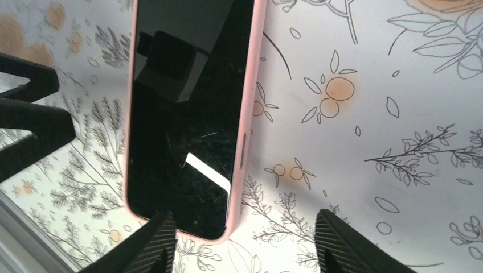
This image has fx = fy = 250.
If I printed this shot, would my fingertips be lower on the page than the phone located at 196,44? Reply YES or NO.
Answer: YES
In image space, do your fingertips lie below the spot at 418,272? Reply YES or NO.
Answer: NO
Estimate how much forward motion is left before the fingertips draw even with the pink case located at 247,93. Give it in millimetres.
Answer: 45 mm
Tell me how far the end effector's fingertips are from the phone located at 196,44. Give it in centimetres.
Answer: 9.0 cm
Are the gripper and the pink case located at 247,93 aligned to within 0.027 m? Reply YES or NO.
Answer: NO
